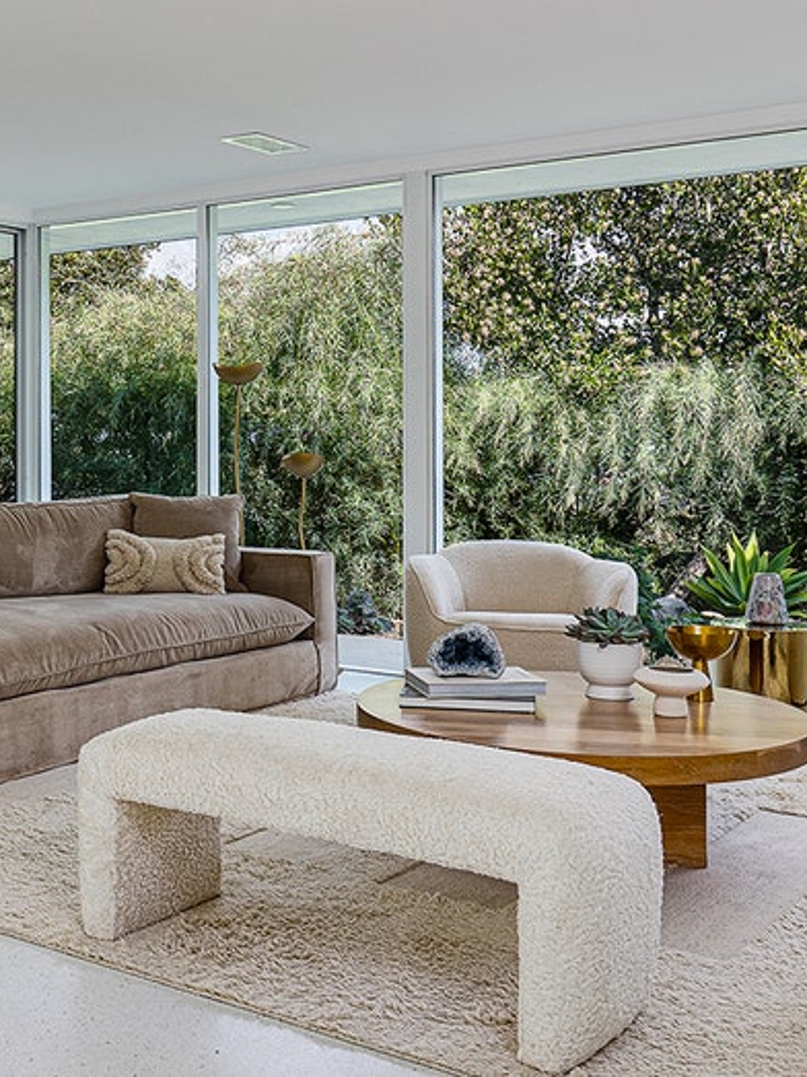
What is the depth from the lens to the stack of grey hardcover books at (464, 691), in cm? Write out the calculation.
Edges: (401, 687), (545, 691)
Real span across the view ≈ 37.5 cm
Apparent span = √((545 − 401)² + (691 − 687)²) = 144 px
Focal length ≈ 1330 px
Distance from the camera = focal length × real span ÷ apparent span = 1330 × 37.5 ÷ 144 = 346.4 cm
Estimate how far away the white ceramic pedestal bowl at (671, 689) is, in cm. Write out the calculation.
Edges: (635, 682), (709, 682)
Real span across the view ≈ 18.5 cm
Apparent span = 709 − 635 = 74 px
Distance from the camera = focal length × real span ÷ apparent span = 1330 × 18.5 ÷ 74 = 332.5 cm
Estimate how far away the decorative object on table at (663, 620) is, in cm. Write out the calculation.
Edges: (672, 593), (672, 658)
Real span across the view ≈ 17.6 cm
Apparent span = 658 − 593 = 65 px
Distance from the camera = focal length × real span ÷ apparent span = 1330 × 17.6 ÷ 65 = 360.1 cm
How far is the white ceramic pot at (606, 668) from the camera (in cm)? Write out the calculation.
Edges: (577, 661), (643, 661)
Real span across the view ≈ 17.7 cm
Apparent span = 643 − 577 = 66 px
Distance from the camera = focal length × real span ÷ apparent span = 1330 × 17.7 ÷ 66 = 356.7 cm
